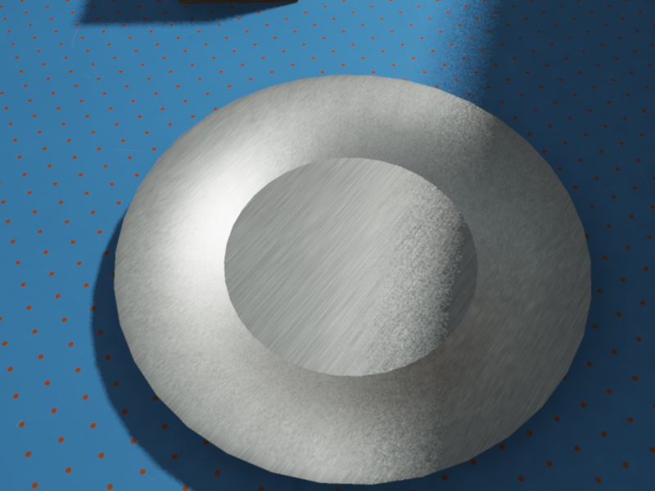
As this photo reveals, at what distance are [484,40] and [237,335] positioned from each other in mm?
180

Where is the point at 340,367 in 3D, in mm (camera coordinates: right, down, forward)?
(4, 39, 201)

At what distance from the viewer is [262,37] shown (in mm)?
292

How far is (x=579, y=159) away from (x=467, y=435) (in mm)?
129

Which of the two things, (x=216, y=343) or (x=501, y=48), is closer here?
(x=216, y=343)

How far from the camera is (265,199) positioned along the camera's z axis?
237 millimetres

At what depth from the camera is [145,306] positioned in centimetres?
20.4

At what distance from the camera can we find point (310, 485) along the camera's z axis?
186 mm

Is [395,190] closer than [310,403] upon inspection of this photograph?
No

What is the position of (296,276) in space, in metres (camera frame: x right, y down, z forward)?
(-0.011, 0.011, 0.220)

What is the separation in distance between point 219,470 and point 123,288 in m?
0.07

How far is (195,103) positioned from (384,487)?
0.571ft

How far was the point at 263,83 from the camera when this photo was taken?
0.906 feet

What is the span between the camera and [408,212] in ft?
0.77

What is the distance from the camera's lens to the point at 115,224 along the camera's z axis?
237mm

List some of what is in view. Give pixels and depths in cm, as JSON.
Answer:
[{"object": "plate", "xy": [352, 279], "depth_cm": 21.8}]

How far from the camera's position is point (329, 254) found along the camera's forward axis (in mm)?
224
